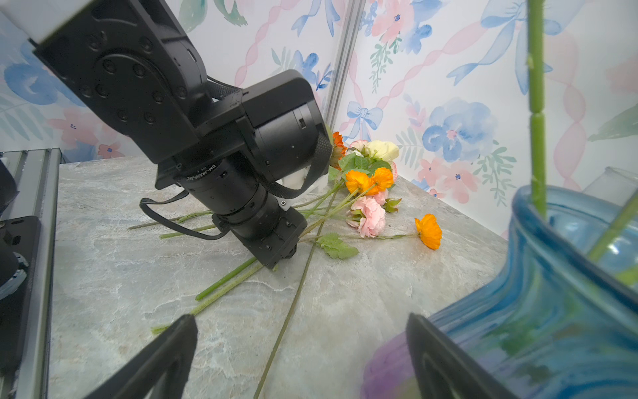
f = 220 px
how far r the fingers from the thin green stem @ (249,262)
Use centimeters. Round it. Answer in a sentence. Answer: It measures 24cm.
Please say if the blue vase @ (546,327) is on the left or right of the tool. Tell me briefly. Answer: Right, that's it.
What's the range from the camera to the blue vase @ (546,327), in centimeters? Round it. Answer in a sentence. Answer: The depth is 9cm.
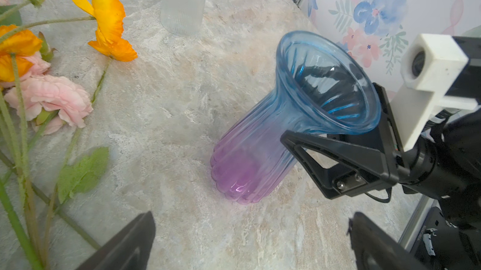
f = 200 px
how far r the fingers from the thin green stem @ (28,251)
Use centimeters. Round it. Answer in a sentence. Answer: It measures 25cm.
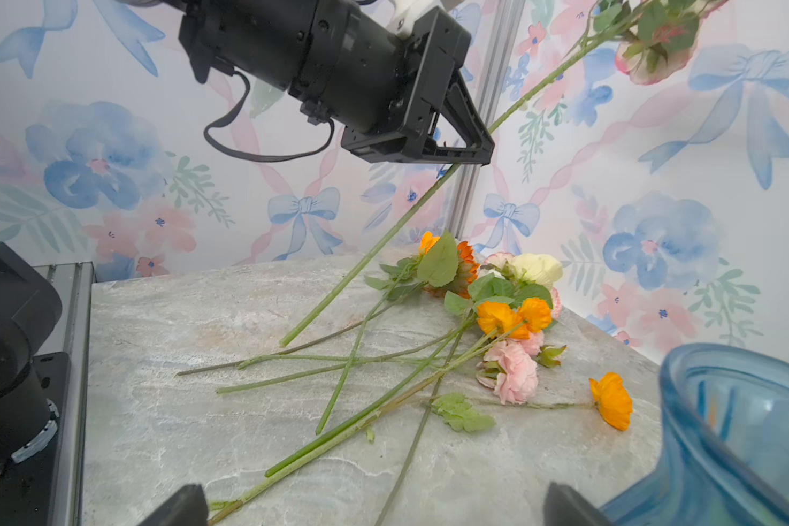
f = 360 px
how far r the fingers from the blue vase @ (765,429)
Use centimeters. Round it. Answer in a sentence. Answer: It measures 17cm.
